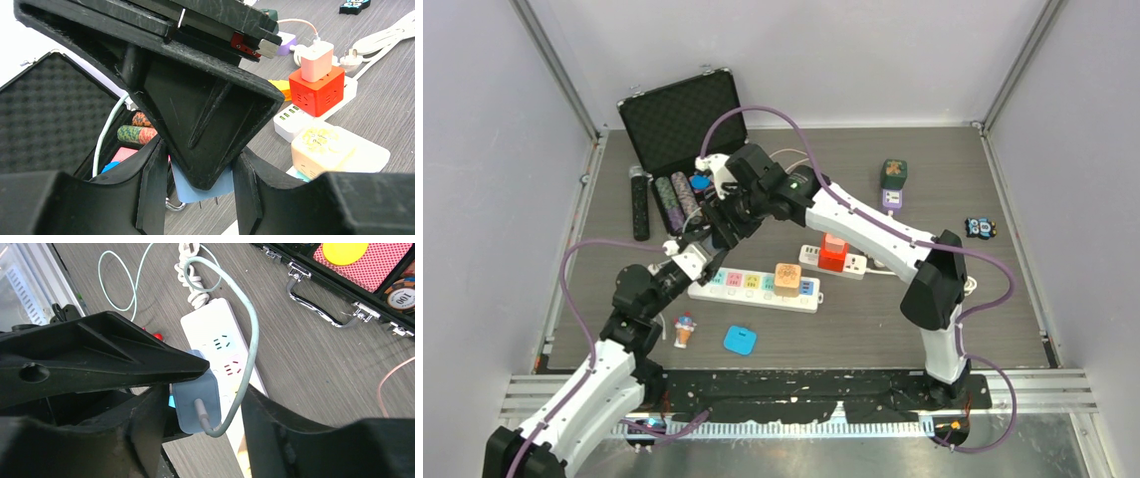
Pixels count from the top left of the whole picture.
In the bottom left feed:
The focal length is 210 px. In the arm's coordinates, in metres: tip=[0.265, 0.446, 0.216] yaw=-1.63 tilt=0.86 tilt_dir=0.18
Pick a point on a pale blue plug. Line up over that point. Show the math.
Pale blue plug: pixel (194, 397)
Spot straight below the gripper: (204, 385)
Gap right in the picture ~ 0.002 m
Gap up in the picture ~ -0.002 m
Picture right, in the arm's axes = (cos(yaw), sin(yaw)) = (cos(-1.63), sin(-1.63)) = (-0.059, -0.998)
Picture up, in the arm's axes = (-sin(yaw), cos(yaw)) = (0.998, -0.059)
Move = gap right * picture right + gap up * picture up = 0.002 * (-0.059, -0.998) + (-0.002) * (0.998, -0.059) = (-0.002, -0.002) m
Target = tip + move = (0.265, 0.446) + (-0.002, -0.002) = (0.263, 0.444) m
Length of the move = sqrt((-0.002)**2 + (-0.002)**2) = 0.003 m
Lined up before moving (within 0.02 m)? 0.003 < 0.02, so yes
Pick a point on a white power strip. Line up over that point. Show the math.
White power strip: pixel (220, 336)
Spot straight below the gripper: (204, 385)
Gap right in the picture ~ -0.026 m (measured in the arm's xy plane; from this camera angle, the point appears right of the landing spot)
Gap up in the picture ~ 0.045 m
Picture right, in the arm's axes = (cos(yaw), sin(yaw)) = (cos(-1.63), sin(-1.63)) = (-0.059, -0.998)
Picture up, in the arm's axes = (-sin(yaw), cos(yaw)) = (0.998, -0.059)
Move = gap right * picture right + gap up * picture up = -0.026 * (-0.059, -0.998) + 0.045 * (0.998, -0.059) = (0.046, 0.023) m
Target = tip + move = (0.265, 0.446) + (0.046, 0.023) = (0.311, 0.469) m
Length of the move = sqrt(0.046**2 + 0.023**2) = 0.051 m
Lined up before moving (within 0.02 m)? 0.051 >= 0.02, so no
